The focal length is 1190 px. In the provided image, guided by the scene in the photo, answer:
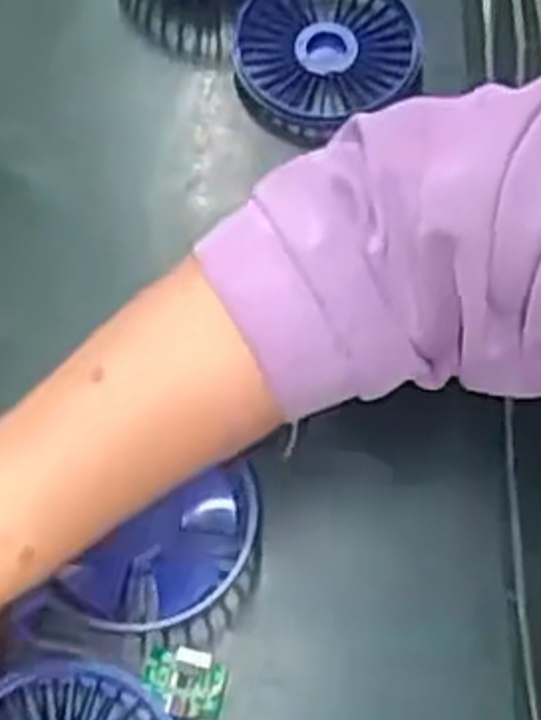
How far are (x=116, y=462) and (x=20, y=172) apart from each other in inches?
8.66

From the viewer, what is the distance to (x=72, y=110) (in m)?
0.563

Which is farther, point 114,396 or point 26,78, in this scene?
point 26,78

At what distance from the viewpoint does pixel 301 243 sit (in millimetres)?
400

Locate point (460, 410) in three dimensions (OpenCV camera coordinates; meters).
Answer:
(0.075, 0.020, 0.467)

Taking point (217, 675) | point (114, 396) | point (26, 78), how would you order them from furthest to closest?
1. point (26, 78)
2. point (217, 675)
3. point (114, 396)

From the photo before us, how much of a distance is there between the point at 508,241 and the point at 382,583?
16.4 centimetres

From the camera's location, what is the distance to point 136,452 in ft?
1.258

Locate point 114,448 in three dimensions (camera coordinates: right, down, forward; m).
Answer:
(-0.050, 0.028, 0.378)

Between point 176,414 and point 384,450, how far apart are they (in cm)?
11.8

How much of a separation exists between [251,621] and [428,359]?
128mm

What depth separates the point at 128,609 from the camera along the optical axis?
1.503 feet

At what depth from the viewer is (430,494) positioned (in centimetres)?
47.1

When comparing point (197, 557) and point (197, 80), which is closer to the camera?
point (197, 557)

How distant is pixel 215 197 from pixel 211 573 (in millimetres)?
175

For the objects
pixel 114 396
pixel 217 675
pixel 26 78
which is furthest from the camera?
pixel 26 78

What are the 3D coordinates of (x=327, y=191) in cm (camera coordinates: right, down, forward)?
(1.9, -5.6, 39.9)

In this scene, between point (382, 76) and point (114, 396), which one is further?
point (382, 76)

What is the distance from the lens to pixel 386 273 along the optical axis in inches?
15.80

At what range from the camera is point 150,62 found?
0.591 meters

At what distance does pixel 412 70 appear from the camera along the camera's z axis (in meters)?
0.564

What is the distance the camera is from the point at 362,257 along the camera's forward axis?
0.400 metres

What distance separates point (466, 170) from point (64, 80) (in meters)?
0.263
